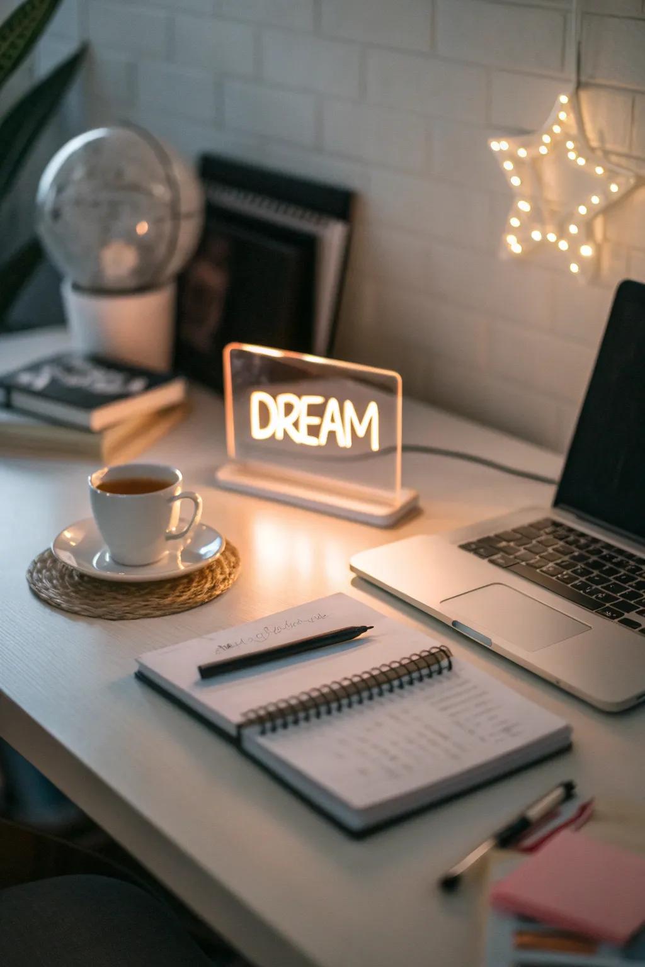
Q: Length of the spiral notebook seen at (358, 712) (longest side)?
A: Around 0.3 m, longest side.
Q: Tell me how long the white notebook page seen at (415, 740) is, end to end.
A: 0.2 m or so.
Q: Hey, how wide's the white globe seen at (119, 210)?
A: 0.2 m or so.
